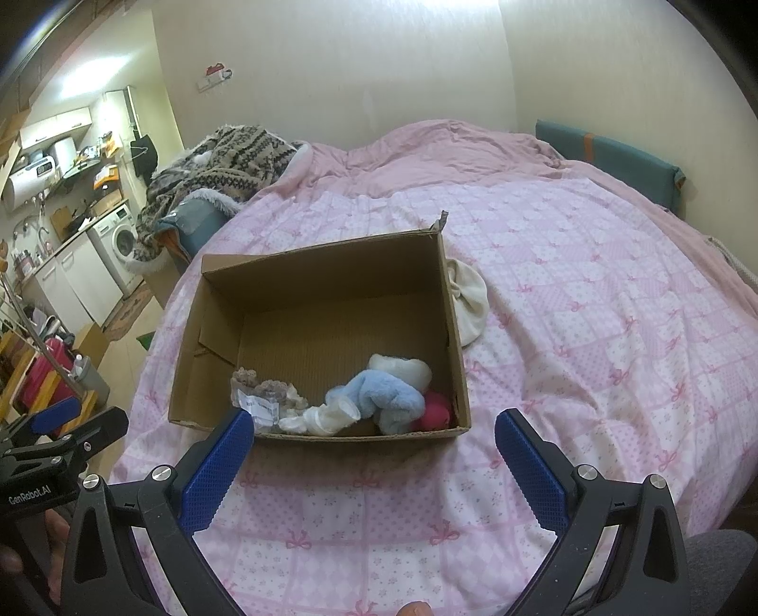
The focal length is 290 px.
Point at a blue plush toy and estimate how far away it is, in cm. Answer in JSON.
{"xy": [380, 394], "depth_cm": 24.3}
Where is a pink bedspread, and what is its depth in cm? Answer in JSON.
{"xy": [619, 351], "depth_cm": 27.2}
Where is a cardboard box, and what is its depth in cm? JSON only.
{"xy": [303, 317], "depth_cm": 37.4}
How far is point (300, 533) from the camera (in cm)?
21.4
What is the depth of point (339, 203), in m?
0.85
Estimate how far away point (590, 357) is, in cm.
28.7
